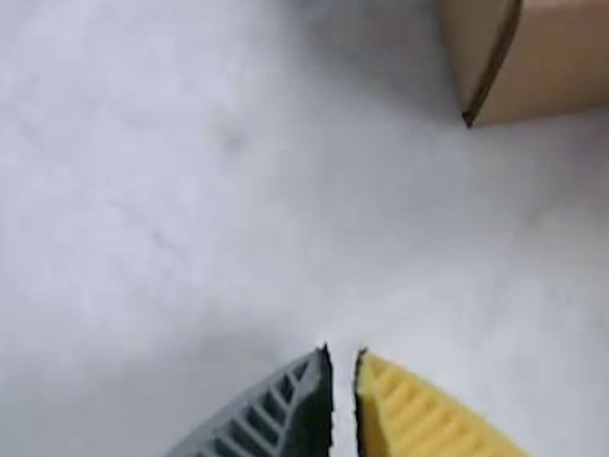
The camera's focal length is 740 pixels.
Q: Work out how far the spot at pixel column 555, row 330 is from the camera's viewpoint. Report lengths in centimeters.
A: 14.5 centimeters
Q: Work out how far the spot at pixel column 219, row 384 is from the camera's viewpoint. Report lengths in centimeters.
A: 14.7 centimeters
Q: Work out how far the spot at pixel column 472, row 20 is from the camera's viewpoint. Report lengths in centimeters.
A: 12.6 centimeters
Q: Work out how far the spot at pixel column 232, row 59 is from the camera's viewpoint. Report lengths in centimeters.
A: 15.9 centimeters
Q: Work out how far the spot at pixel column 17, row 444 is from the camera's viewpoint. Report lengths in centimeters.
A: 14.6 centimeters
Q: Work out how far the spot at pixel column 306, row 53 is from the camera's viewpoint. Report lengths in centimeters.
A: 15.9 centimeters
